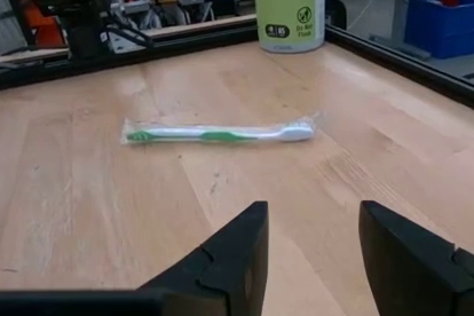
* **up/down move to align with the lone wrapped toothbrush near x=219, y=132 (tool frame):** Down 6cm.
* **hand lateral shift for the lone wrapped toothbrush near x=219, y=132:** Left 7cm.
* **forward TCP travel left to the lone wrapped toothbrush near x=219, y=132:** 25cm.
